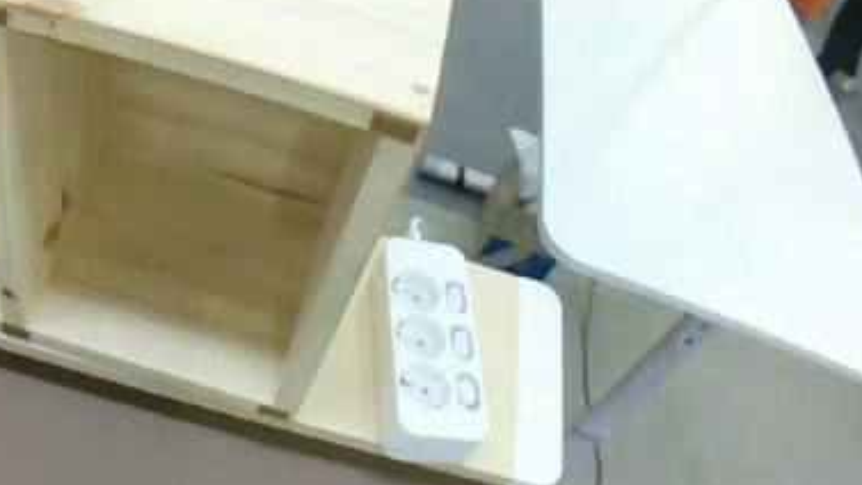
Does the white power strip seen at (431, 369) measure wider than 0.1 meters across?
no
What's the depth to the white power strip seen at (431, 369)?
The depth is 23.0 inches.
